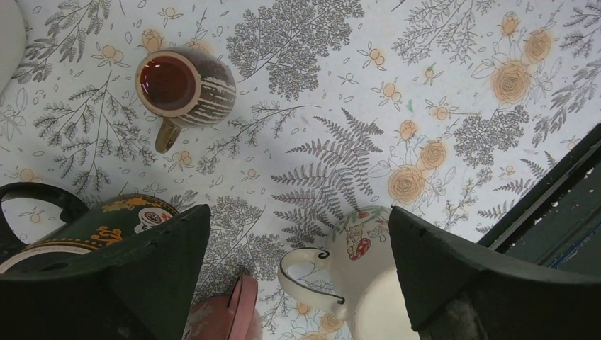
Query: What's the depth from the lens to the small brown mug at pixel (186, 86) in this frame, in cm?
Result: 19.7
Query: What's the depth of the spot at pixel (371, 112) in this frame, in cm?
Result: 29.9
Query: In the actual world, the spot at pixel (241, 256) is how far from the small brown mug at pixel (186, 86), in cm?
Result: 18.8
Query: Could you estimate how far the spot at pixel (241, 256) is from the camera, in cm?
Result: 31.8
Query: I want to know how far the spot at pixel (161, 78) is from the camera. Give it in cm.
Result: 19.4
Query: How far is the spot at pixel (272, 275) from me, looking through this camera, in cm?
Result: 32.6
